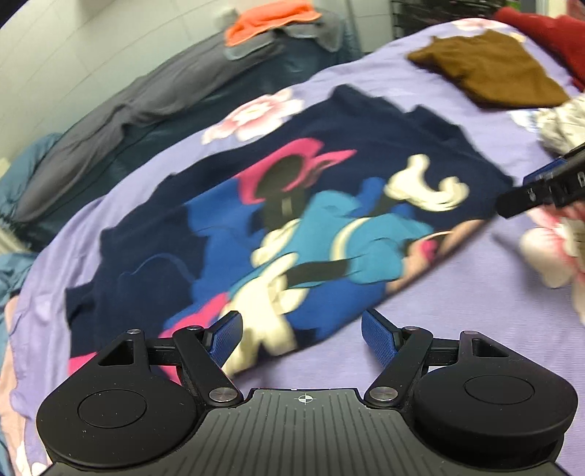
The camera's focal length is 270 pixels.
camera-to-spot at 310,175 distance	9.6 in
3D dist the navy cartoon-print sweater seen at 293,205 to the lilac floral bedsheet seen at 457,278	5.6 in
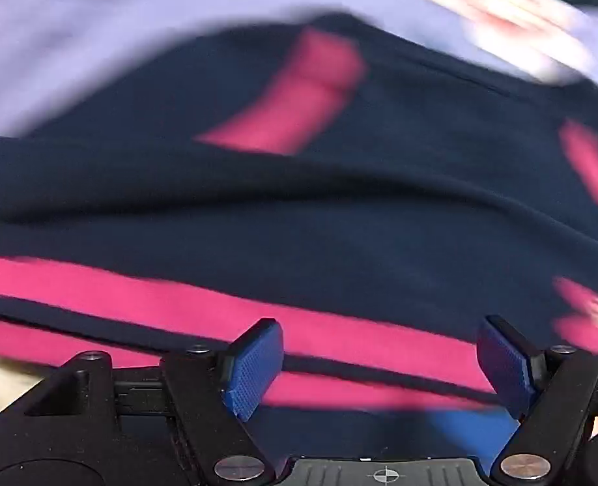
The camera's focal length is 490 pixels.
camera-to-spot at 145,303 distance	7.3 in
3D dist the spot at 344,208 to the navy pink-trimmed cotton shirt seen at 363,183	0.6 in
